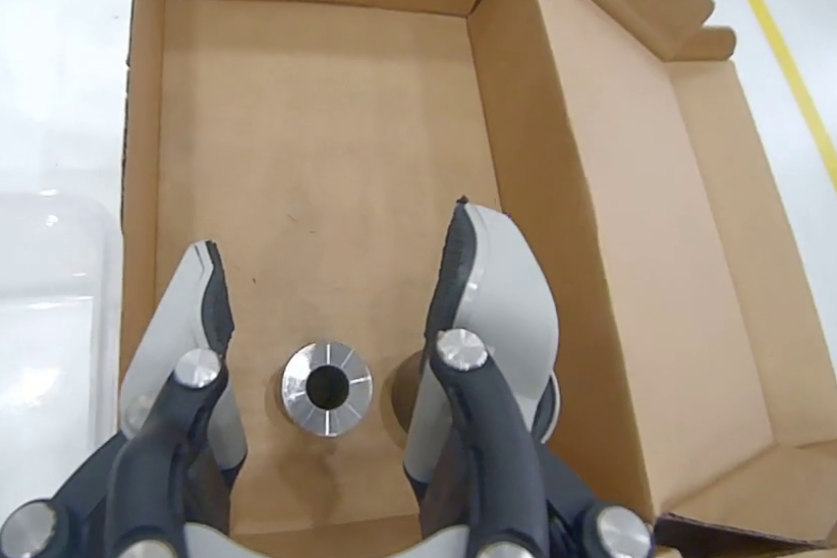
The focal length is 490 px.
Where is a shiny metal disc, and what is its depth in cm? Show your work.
Location: (327, 385)
Edge pixels: (326, 341), (326, 437)
Span in the image = 437 - 341 = 96 px
Physical span: about 3.8 cm
Distance = focal length * physical span / span in the image = 490 * 3.8 / 96 = 19.4 cm
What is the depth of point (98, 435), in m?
0.224
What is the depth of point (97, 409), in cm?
22.7
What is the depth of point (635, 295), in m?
0.233
